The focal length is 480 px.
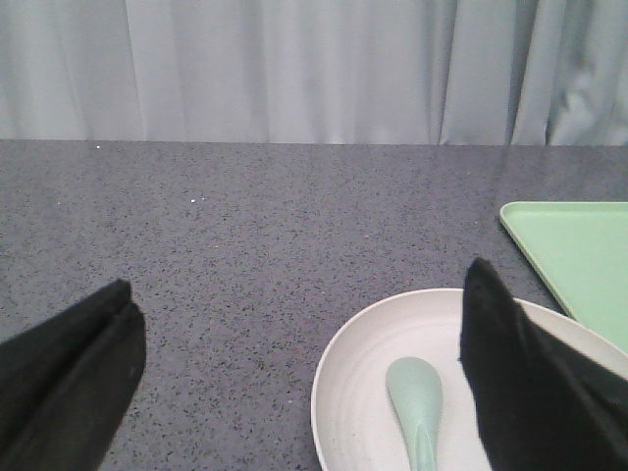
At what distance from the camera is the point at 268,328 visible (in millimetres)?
384

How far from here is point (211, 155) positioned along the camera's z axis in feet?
2.233

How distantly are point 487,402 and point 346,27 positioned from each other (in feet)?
2.045

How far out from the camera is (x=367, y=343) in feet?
1.157

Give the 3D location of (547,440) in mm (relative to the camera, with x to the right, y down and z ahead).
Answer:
(36, 35, 75)

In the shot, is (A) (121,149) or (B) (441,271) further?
(A) (121,149)

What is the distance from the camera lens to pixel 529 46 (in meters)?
0.668

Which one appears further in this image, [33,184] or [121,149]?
[121,149]

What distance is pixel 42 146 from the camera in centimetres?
69.0

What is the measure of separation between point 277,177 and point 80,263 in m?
0.258

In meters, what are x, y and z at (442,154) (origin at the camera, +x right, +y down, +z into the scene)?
(0.186, -0.086, 0.703)

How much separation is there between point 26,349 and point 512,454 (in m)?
0.081

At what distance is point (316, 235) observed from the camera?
0.505 metres

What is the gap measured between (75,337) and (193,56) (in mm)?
641

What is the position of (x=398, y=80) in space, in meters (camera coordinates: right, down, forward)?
(0.120, -0.189, 0.686)

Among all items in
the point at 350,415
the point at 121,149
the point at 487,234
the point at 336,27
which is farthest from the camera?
the point at 121,149

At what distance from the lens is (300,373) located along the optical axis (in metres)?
0.346

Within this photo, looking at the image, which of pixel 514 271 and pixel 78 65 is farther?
pixel 78 65

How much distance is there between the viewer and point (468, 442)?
303mm

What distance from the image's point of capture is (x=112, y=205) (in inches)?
21.65

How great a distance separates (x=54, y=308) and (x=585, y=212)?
546mm

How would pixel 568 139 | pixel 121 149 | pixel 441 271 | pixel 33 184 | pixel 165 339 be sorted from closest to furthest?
pixel 165 339, pixel 441 271, pixel 33 184, pixel 121 149, pixel 568 139

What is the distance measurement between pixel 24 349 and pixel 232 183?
542 millimetres
